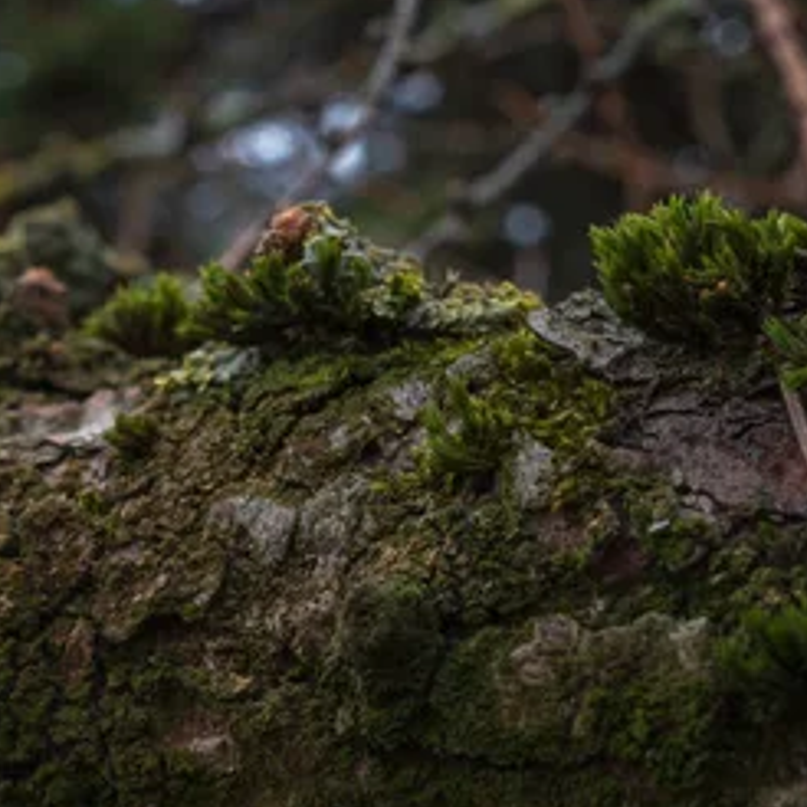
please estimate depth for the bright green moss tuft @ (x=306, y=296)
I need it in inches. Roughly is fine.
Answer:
12
